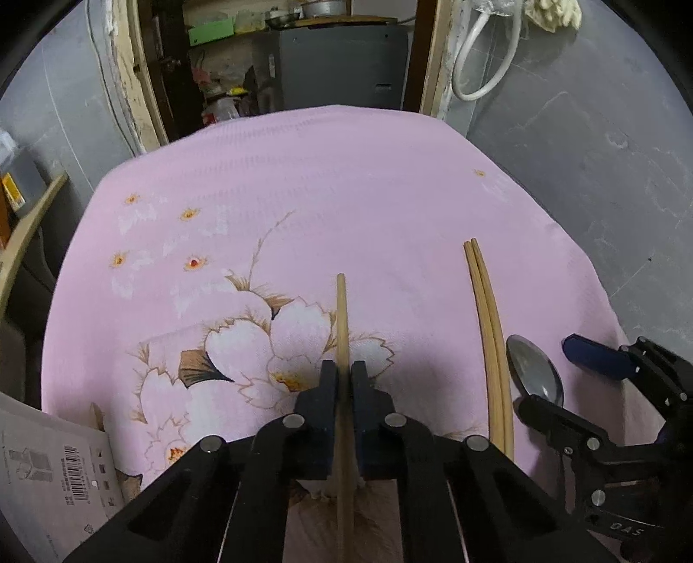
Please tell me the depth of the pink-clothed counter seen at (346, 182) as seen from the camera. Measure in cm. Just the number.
19.2
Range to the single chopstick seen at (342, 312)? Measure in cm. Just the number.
13.9
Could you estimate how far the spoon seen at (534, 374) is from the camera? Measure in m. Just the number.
0.120
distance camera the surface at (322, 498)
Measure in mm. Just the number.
95
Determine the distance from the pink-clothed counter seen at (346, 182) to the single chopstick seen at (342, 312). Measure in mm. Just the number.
111
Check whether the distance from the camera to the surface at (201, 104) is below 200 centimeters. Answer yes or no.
yes
